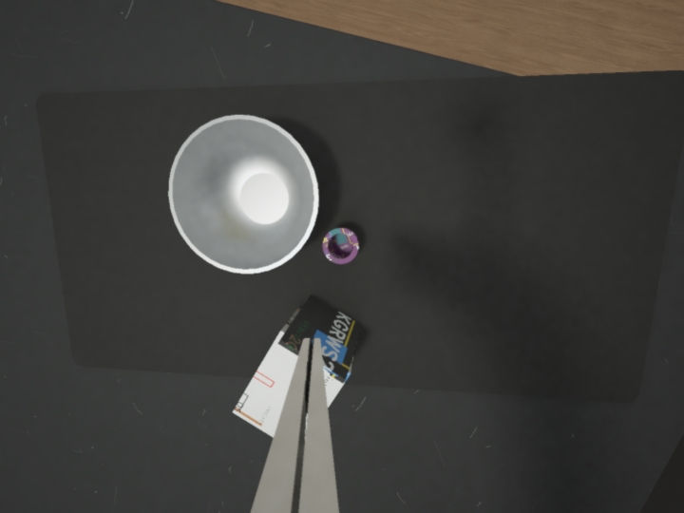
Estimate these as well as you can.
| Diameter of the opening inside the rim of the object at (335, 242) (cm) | 2.3 centimeters |
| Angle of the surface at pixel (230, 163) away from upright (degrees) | 44° |
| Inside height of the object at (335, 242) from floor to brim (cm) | 2.3 centimeters |
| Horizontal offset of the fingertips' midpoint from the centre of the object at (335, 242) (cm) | 2.4 centimeters |
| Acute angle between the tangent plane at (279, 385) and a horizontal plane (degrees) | 0° |
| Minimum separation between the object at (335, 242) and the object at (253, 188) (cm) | 1.5 centimeters |
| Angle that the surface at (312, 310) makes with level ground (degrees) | 76° |
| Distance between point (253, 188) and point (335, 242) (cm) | 9.4 centimeters |
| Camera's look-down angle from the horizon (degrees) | 79° |
